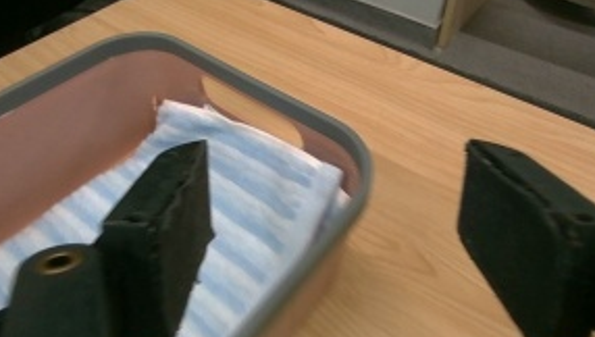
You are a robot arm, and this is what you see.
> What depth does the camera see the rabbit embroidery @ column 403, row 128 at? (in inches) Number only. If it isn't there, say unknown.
unknown
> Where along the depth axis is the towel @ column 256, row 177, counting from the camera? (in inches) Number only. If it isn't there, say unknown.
10.0
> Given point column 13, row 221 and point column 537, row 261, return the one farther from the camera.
point column 13, row 221
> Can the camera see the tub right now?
Yes
